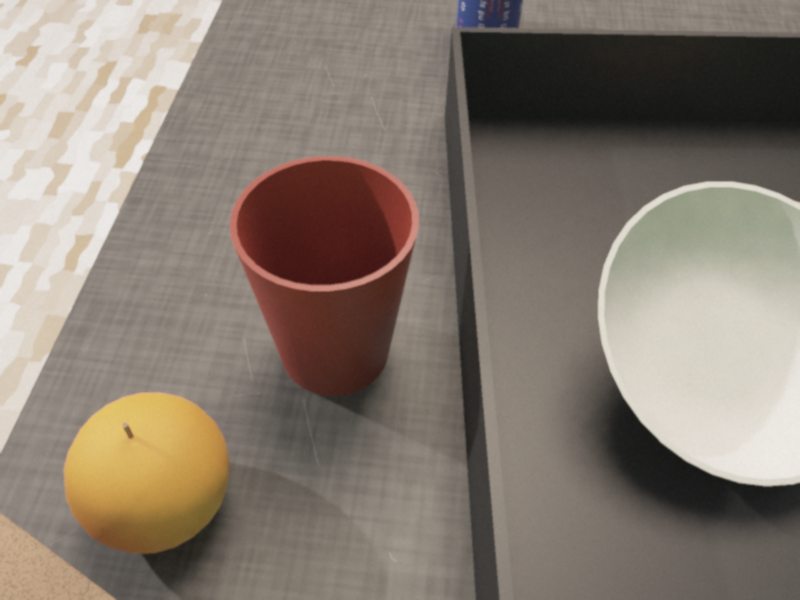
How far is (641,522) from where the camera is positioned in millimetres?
376

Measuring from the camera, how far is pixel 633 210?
51.3 cm

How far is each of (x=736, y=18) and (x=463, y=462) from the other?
19.96 inches

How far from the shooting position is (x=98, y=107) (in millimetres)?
1835

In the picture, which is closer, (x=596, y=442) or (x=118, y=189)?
(x=596, y=442)

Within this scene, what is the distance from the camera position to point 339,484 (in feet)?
1.27

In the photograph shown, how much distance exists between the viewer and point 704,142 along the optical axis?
56.0 centimetres

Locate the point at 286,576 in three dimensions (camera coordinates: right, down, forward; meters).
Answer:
(-0.054, 0.131, 0.359)

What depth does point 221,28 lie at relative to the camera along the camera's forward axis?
2.117ft

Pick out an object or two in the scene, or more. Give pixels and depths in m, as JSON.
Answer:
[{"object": "bowl", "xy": [711, 327], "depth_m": 0.418}]

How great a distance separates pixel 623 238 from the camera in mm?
389

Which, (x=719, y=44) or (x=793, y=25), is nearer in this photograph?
(x=719, y=44)

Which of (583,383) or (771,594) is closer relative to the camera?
(771,594)

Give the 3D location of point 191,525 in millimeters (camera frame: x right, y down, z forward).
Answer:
(-93, 100, 337)

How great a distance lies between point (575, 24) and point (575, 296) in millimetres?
311

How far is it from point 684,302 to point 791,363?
6.7 cm

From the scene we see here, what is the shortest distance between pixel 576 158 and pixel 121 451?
37.0 cm

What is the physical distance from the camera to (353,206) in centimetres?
39.9
